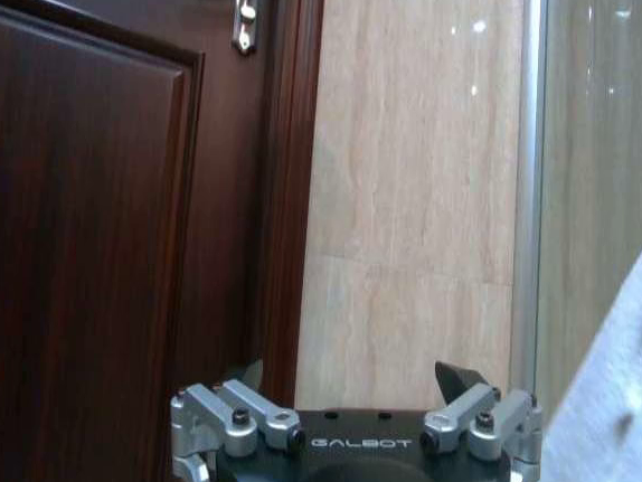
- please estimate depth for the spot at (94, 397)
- 59.6 centimetres
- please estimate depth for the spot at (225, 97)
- 68.4 centimetres
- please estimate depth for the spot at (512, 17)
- 82.7 centimetres
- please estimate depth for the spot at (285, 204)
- 59.5 centimetres
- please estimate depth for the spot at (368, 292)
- 65.8 centimetres
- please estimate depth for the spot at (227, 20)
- 69.3 centimetres
